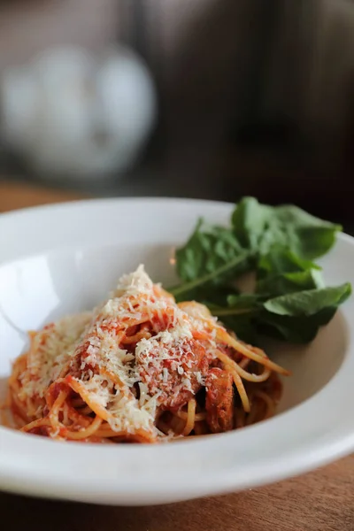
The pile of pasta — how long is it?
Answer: approximately 12.2 cm
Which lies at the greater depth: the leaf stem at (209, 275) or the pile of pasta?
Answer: the leaf stem
